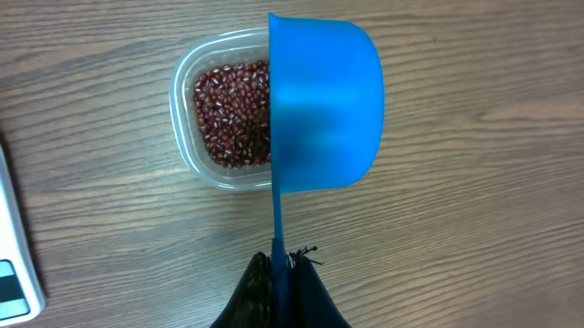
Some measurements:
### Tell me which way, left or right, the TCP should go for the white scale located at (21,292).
left

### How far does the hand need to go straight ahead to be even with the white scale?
approximately 109 millimeters

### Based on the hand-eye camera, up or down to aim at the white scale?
down

